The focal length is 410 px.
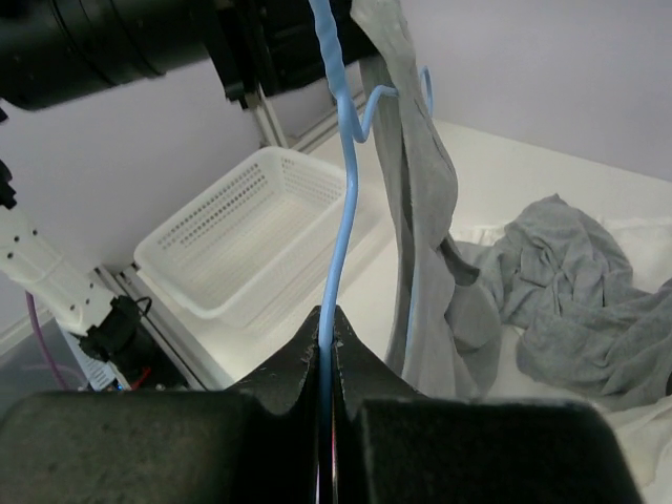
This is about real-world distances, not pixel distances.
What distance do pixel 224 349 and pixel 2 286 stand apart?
46.1cm

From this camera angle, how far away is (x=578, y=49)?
0.641 metres

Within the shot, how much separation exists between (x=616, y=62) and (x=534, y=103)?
14.8cm

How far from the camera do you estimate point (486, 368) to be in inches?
20.16

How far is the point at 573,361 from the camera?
18.82 inches

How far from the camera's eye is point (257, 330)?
67.0 cm

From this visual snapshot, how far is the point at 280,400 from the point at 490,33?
2.690ft

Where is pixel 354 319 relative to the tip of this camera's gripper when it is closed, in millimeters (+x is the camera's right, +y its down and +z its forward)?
(32, 80, 492)

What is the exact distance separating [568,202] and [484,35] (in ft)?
1.091

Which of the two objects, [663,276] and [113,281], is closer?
[663,276]

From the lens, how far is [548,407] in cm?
3.4

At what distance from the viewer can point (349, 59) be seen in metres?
0.222

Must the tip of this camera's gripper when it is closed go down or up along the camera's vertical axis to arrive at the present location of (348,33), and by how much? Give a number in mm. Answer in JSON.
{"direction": "up", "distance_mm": 136}

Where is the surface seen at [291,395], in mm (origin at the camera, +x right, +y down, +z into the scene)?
(-8, 25, 75)

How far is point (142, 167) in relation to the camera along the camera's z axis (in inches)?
33.26

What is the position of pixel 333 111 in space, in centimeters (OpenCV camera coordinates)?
(-0.6, -35.1, 100.3)

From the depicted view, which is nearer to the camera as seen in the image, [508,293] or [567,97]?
[508,293]

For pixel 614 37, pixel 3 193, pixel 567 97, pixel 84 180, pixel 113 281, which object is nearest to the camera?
pixel 3 193

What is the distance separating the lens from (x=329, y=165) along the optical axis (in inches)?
29.36

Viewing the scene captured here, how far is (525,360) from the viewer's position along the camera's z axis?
520 mm

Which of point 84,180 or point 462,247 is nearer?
point 462,247

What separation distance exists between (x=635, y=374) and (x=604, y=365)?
52mm

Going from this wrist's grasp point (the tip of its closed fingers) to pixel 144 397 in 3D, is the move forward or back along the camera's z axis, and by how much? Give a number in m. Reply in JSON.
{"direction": "back", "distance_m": 0.115}

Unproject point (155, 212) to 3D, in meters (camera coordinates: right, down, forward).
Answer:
(-0.399, -0.095, 0.909)

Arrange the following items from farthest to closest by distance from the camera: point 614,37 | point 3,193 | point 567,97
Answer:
point 567,97, point 614,37, point 3,193

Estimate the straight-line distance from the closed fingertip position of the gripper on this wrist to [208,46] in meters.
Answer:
0.131

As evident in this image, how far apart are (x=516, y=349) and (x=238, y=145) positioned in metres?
0.749
